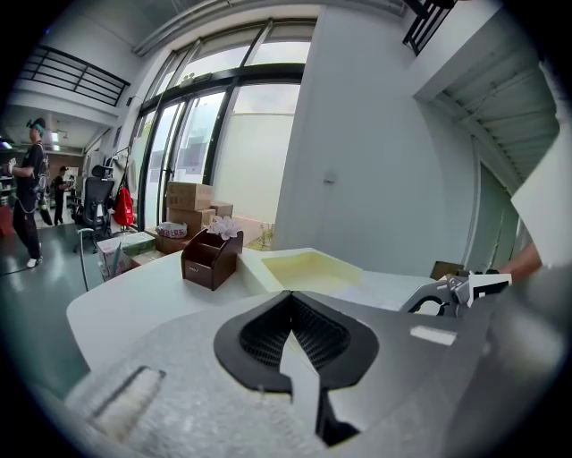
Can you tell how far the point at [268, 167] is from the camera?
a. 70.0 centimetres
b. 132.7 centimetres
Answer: b. 132.7 centimetres
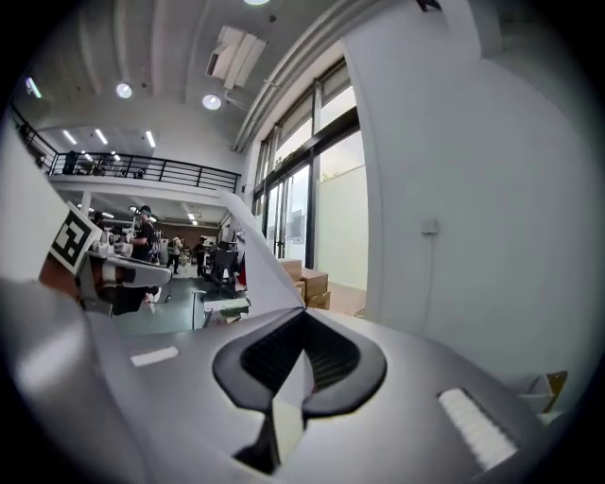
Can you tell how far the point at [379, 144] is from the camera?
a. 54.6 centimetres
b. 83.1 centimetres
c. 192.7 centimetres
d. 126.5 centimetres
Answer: b. 83.1 centimetres
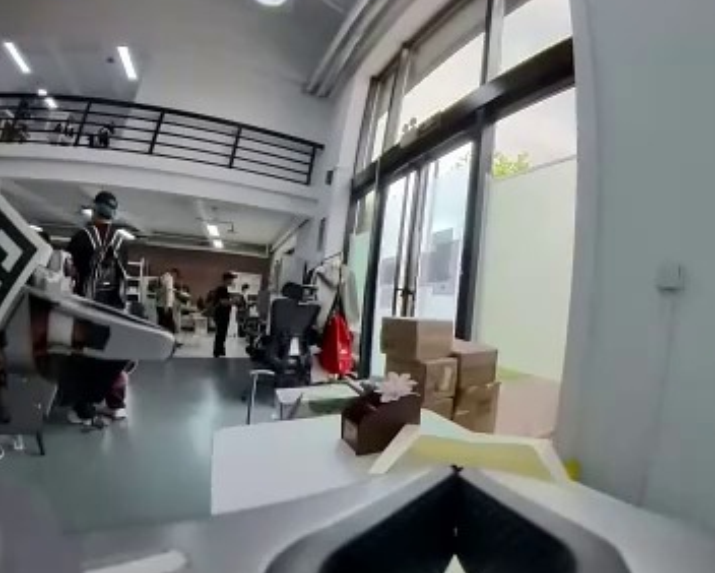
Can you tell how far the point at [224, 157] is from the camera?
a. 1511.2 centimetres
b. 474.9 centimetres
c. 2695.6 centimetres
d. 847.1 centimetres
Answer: b. 474.9 centimetres
